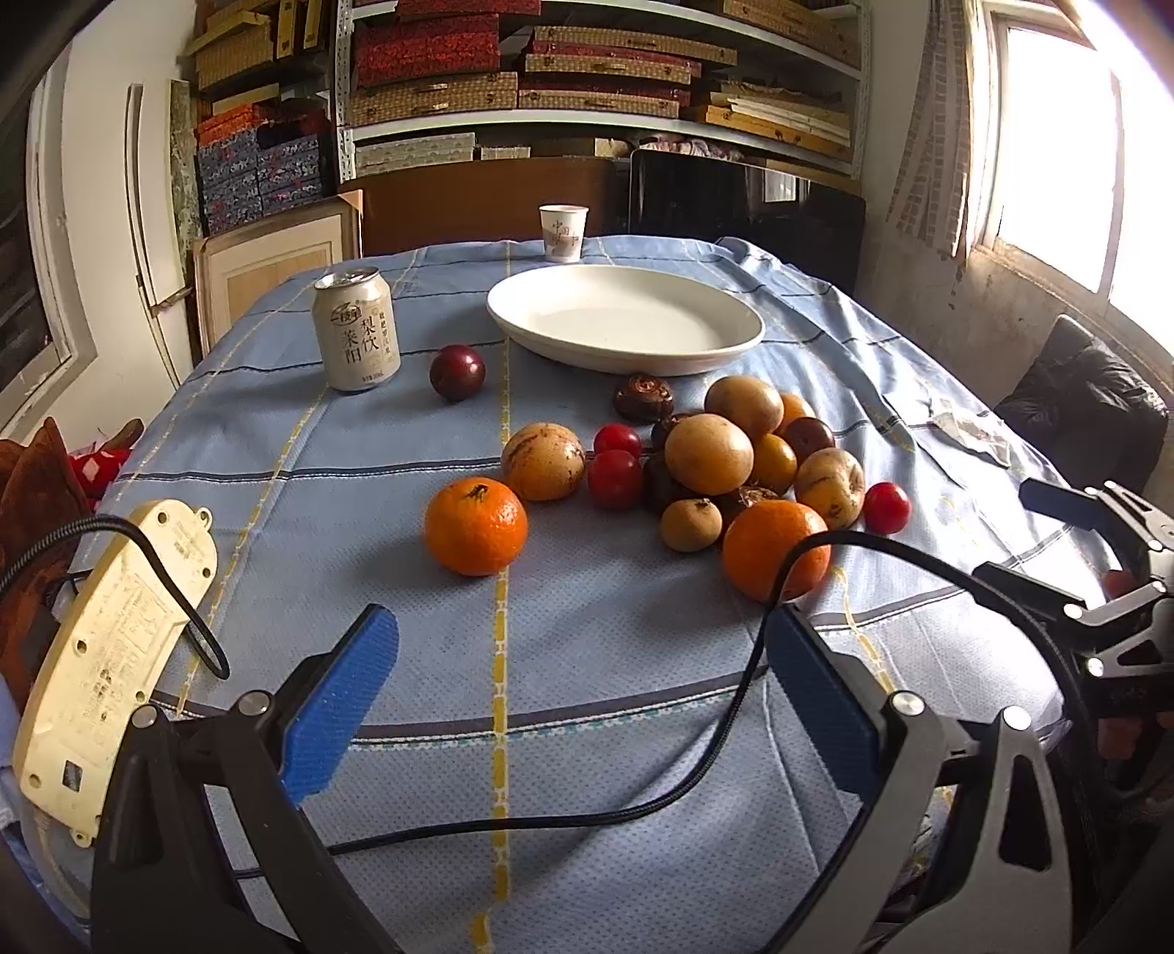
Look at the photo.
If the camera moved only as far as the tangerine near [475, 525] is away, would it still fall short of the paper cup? Yes.
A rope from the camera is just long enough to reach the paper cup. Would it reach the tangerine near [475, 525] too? Yes.
